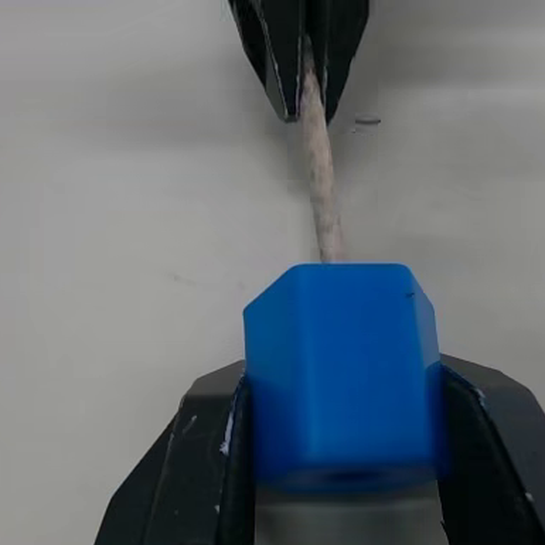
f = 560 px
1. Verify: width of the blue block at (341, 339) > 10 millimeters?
Yes.
